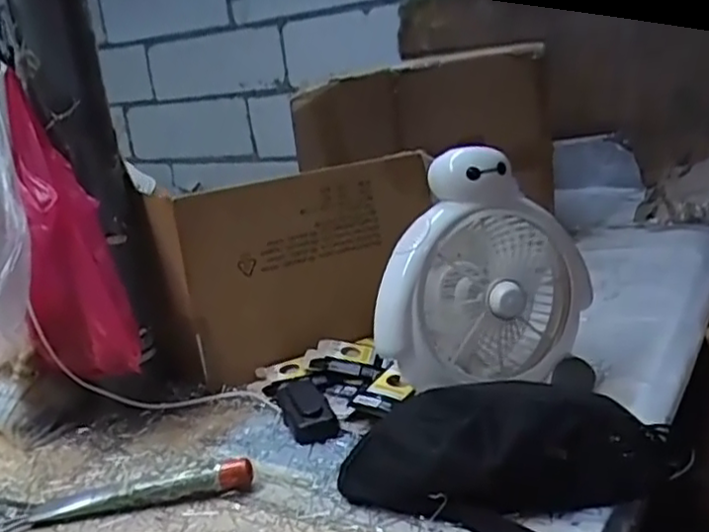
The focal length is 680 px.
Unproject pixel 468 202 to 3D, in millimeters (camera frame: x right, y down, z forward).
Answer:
(117, -65, 705)

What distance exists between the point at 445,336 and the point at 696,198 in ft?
2.649

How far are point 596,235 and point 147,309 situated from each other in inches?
34.71

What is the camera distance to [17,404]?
793 millimetres

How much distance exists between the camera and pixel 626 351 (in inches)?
33.27

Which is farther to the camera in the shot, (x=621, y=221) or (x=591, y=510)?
(x=621, y=221)

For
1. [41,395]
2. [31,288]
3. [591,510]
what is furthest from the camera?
[41,395]

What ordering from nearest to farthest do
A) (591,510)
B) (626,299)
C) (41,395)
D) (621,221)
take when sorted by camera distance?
(591,510), (41,395), (626,299), (621,221)

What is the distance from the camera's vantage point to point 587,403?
565mm

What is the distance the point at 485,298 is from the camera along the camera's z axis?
73.9cm

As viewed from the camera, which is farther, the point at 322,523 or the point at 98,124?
the point at 98,124

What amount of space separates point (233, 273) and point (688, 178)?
103.3cm

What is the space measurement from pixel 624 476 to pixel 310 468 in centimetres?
29.7

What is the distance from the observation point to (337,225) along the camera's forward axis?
35.22 inches

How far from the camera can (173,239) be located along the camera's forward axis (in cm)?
82.8

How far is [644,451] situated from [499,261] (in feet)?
0.949

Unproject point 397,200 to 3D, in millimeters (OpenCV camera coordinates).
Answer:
(60, -93, 967)

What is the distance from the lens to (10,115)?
28.70 inches

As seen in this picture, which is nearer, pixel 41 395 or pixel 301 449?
pixel 301 449

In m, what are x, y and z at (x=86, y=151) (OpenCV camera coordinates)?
(-0.309, -0.132, 0.781)

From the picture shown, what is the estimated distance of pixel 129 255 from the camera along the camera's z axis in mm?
827

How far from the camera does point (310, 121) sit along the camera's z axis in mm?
1364

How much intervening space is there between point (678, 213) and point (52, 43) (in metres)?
1.128
